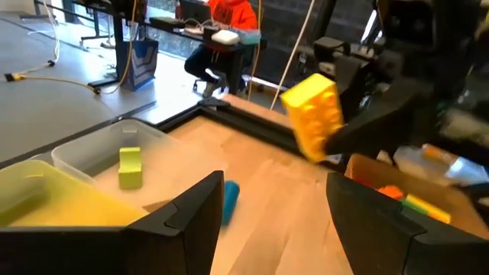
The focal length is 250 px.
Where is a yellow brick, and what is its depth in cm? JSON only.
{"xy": [309, 100], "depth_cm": 16.7}
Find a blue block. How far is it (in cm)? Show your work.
Position in the image: (231, 187)
Edge pixels: (229, 220), (232, 181)
Apparent span = sqrt((232 - 229)**2 + (220 - 181)**2) = 39 px
Actual span ~ 5.7 cm
Distance from the camera = focal length * actual span / apparent span = 250 * 5.7 / 39 = 36.5 cm
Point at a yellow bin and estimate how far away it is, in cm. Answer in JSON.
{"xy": [46, 198], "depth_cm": 29.3}
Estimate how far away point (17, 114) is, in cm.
187.6
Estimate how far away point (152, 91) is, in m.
2.734
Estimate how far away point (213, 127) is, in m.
0.551
